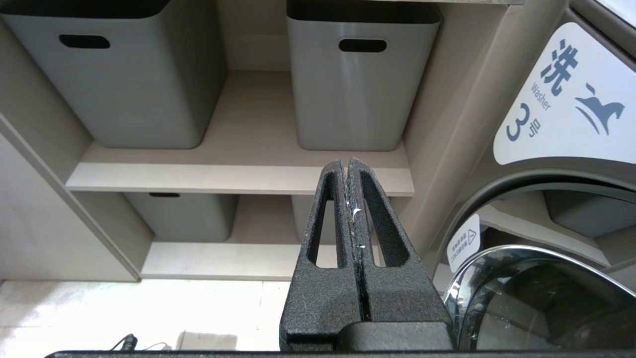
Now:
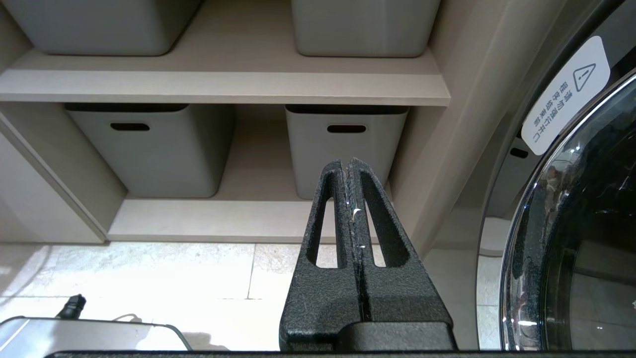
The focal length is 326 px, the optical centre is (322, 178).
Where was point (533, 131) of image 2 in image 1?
[451, 253]
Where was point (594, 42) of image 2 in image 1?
[477, 217]
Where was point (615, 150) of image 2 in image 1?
[487, 282]
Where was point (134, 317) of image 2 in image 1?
[165, 345]
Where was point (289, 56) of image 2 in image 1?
[293, 150]
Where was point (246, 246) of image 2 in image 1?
[255, 283]
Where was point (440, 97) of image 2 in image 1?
[407, 189]
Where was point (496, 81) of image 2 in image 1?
[441, 193]
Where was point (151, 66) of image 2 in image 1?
[187, 159]
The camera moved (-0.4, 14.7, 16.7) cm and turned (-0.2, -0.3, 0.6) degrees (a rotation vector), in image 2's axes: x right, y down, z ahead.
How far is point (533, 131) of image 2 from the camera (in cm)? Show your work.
Match in image 1: (451, 253)
Lens distortion: small
Corrected for the turn = (451, 253) rotated by (0.2, 0.3, -0.6) degrees = (454, 251)
Parallax in y = 251 - 131 = 120 px
Pixels from centre = 251 - 178 = 73 px
Depth = (focal length × move down - pixels from centre × move ahead) / parallax = (326 × 14.7 - 73 × 16.7) / 120 = (4792.2 - 1219.1) / 120 = 3573.1 / 120 = 29.8 cm
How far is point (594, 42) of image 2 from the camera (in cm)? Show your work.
Match in image 1: (477, 217)
Lens distortion: small
Corrected for the turn = (477, 217) rotated by (0.2, 0.3, -0.6) degrees = (479, 214)
Parallax in y = 214 - 42 = 172 px
Pixels from centre = 214 - 178 = 36 px
Depth = (focal length × move down - pixels from centre × move ahead) / parallax = (326 × 14.7 - 36 × 16.7) / 172 = (4792.2 - 601.2) / 172 = 4191 / 172 = 24.4 cm
